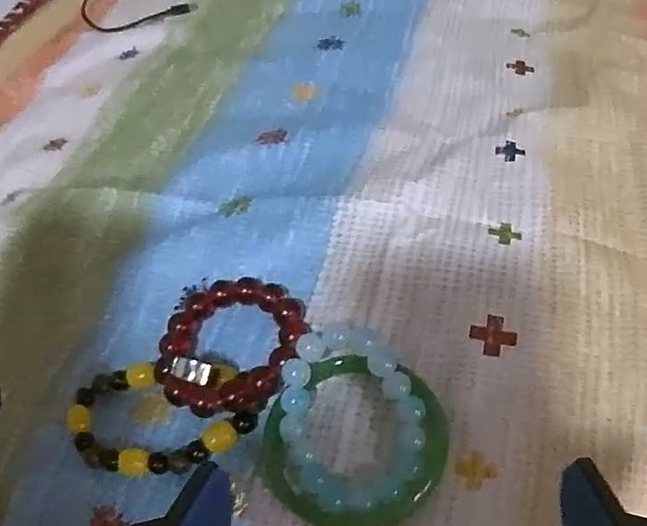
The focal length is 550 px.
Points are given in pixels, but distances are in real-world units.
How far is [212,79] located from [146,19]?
16.6cm

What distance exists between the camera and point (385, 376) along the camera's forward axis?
20.6 centimetres

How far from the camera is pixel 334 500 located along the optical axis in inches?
7.46

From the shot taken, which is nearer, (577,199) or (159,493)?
(159,493)

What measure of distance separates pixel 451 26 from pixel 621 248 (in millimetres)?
242

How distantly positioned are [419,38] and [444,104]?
8.9 cm

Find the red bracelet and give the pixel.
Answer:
(230, 343)

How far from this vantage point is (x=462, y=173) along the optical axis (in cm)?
28.1

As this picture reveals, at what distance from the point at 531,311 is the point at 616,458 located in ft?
0.243

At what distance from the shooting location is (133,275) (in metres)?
0.280

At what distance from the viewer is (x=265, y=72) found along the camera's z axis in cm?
38.2

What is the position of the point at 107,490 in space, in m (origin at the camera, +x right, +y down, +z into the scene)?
(-0.097, 0.094, 0.208)

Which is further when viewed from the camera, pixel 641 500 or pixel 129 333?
pixel 129 333

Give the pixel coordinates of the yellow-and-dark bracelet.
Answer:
[150, 423]

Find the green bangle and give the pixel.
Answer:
[362, 519]

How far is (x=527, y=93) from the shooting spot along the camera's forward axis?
0.332 meters

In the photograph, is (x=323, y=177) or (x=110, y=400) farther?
(x=323, y=177)

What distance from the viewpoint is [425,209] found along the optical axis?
269 millimetres

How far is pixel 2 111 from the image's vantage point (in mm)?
439

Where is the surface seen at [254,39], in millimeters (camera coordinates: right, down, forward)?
(-60, -182, 416)
